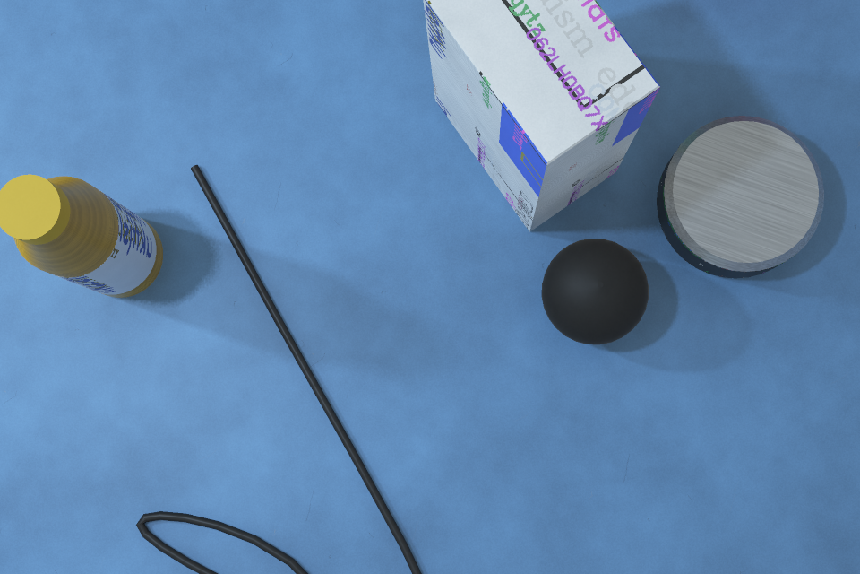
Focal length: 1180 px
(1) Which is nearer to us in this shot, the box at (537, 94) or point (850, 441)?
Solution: the box at (537, 94)
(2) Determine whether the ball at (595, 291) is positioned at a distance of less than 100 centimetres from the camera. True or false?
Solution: true
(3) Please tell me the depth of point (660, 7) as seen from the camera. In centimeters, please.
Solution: roughly 67.8 centimetres
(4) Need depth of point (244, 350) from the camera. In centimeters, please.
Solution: roughly 66.2 centimetres
